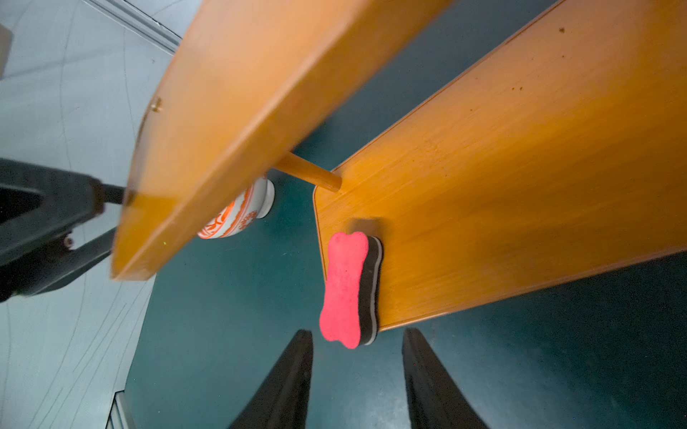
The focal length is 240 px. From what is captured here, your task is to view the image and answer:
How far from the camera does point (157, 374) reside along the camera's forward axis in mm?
390

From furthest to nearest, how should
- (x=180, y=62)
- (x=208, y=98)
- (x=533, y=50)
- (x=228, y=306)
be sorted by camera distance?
(x=228, y=306) → (x=533, y=50) → (x=180, y=62) → (x=208, y=98)

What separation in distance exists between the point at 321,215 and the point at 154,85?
1.954 feet

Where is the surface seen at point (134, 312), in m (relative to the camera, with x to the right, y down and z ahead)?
(-0.451, 0.201, 0.510)

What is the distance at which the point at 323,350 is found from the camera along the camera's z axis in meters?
0.200

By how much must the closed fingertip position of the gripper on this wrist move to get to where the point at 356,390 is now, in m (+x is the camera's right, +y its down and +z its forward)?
(0.002, 0.070, 0.080)

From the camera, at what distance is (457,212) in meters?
0.152

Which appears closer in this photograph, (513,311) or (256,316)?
(513,311)

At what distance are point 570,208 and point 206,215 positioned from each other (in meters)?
0.168

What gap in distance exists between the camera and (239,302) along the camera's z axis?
29.2 cm

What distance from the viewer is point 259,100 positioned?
0.210 feet

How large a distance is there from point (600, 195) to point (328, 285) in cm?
15.8

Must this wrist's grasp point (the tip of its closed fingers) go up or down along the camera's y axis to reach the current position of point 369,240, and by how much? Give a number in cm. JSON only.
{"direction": "up", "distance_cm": 3.2}

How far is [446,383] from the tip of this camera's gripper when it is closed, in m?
0.036

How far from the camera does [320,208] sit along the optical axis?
0.235 m

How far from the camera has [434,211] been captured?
161mm

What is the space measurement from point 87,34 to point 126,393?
2.153 ft

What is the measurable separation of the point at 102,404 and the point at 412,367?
719mm

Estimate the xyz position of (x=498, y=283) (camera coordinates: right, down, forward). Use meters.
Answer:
(0.084, 0.037, 0.132)

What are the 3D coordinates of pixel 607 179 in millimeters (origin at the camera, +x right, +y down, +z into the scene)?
(125, -14, 115)

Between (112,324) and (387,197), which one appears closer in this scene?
(387,197)

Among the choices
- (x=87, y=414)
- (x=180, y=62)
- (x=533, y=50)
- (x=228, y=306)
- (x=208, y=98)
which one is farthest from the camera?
(x=87, y=414)

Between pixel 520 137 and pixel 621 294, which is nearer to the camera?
pixel 621 294

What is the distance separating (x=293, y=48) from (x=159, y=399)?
0.507 m

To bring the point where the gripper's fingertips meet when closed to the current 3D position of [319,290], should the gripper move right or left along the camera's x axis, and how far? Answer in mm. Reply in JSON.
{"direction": "left", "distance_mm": 29}

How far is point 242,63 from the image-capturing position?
73 mm

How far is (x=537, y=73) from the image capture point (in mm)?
149
